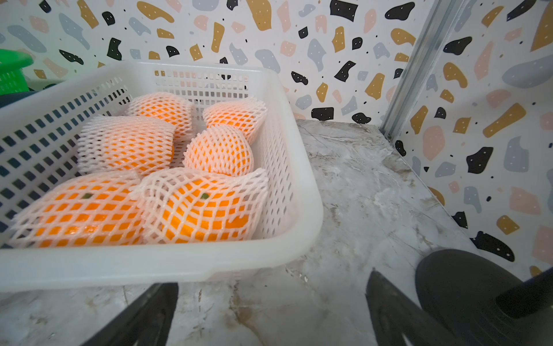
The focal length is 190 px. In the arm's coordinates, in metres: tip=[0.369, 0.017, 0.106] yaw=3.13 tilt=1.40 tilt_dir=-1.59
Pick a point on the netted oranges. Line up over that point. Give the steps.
Netted oranges: pixel (218, 151)
Where the gripper would land: (273, 282)
Error right in the image ≈ -0.064 m
Error up in the image ≈ 0.147 m
Image right, in the arm's axes = (cos(yaw), sin(yaw)) = (cos(3.13), sin(3.13)) = (-1.000, 0.012)
Image up, in the arm's axes = (-sin(yaw), cos(yaw)) = (-0.012, -1.000)
Move = error right × image right + error up × image up = -0.064 × (-1.000, 0.012) + 0.147 × (-0.012, -1.000) = (0.062, -0.148) m
Target = tip + move = (0.369, 0.017) + (0.062, -0.148) = (0.431, -0.131) m
Length of the move = √(0.062² + (-0.148)²) = 0.160 m
Lined up before the move (within 0.02 m)? 0.160 ≥ 0.02, so no
